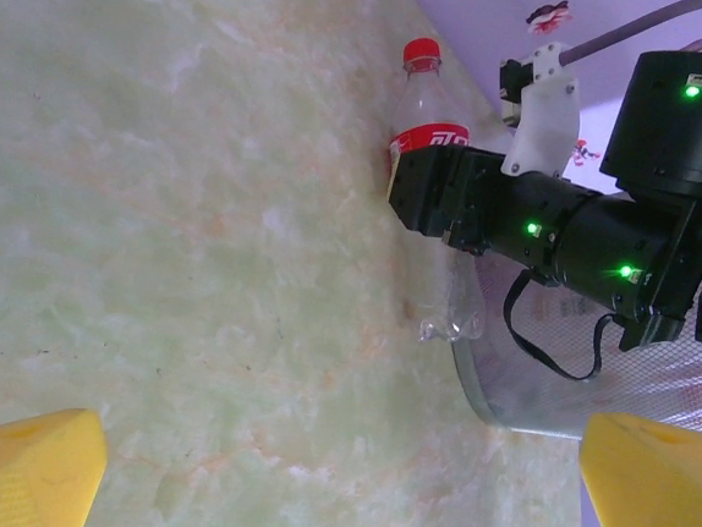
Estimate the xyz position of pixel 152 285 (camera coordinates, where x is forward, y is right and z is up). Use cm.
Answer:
(22.5, -9.5, -1.0)

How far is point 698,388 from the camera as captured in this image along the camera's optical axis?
13.45 inches

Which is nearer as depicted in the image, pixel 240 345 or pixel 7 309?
pixel 7 309

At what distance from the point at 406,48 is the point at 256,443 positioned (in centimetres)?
34.8

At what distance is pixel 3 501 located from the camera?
0.069 meters

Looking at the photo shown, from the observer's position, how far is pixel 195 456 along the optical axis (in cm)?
23.1

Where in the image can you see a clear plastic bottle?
[428,133]

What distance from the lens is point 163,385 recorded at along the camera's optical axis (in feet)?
0.732

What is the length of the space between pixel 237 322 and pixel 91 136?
117 mm

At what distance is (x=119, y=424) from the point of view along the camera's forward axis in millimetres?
205

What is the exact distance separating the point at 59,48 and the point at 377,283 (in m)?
0.246

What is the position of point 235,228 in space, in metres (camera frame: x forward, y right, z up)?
(0.269, -0.065, 0.020)

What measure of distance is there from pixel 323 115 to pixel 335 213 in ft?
0.235

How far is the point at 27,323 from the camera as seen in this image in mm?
183

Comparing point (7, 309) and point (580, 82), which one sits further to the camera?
point (580, 82)

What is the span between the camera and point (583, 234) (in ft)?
0.819

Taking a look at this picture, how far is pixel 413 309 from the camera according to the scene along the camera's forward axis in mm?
404

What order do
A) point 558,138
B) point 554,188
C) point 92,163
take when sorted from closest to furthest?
point 92,163, point 554,188, point 558,138
